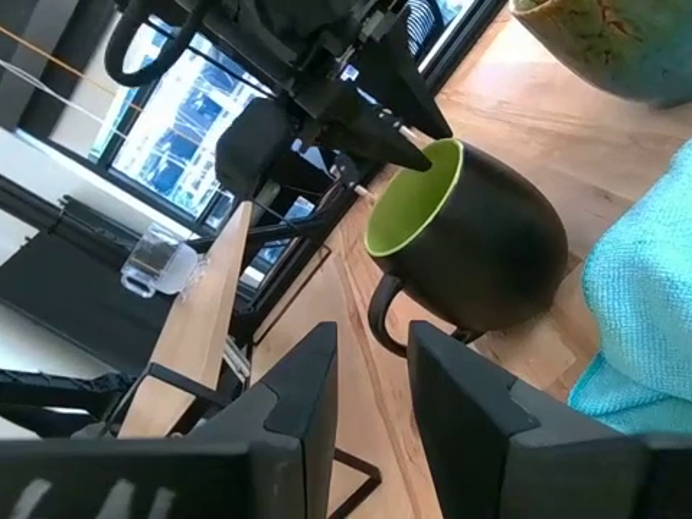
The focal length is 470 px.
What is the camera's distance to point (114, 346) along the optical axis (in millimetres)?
2759

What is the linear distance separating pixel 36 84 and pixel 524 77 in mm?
3532

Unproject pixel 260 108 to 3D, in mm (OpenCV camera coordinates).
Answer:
(-51, -89, 277)

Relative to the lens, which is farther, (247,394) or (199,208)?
(199,208)

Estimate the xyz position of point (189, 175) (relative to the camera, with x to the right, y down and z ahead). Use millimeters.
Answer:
(-1186, -638, 3512)

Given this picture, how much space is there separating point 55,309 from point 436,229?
3134mm

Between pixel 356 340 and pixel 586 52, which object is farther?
pixel 356 340

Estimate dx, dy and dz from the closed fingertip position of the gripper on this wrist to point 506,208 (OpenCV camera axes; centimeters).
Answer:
(8.0, -4.7, 14.8)

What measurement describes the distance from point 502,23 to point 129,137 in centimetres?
332.0

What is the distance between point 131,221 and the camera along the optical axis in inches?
138.90

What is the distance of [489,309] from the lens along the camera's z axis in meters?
0.275

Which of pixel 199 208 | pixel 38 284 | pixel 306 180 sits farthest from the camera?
pixel 199 208

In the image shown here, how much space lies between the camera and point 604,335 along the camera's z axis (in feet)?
0.680

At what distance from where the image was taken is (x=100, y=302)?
2.895 m

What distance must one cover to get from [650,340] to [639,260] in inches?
1.28

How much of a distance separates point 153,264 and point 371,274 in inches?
10.74

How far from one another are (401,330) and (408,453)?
118 mm

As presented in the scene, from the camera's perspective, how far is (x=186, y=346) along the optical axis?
1.295 ft

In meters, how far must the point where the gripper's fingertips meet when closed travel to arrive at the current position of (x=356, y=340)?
0.374

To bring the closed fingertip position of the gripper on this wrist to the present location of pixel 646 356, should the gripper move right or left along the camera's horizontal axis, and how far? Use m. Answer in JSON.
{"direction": "right", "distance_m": 0.113}

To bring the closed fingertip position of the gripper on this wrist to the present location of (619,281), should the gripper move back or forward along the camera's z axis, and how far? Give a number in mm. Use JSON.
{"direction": "forward", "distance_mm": 87}

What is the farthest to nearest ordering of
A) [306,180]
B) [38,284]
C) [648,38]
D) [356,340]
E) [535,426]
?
[38,284]
[306,180]
[356,340]
[648,38]
[535,426]

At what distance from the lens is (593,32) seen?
9.91 inches

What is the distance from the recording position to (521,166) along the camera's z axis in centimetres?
40.1

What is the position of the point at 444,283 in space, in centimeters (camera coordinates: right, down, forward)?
(5.5, 1.3, 26.4)

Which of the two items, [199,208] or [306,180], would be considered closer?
[306,180]

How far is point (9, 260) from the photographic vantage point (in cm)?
287.0
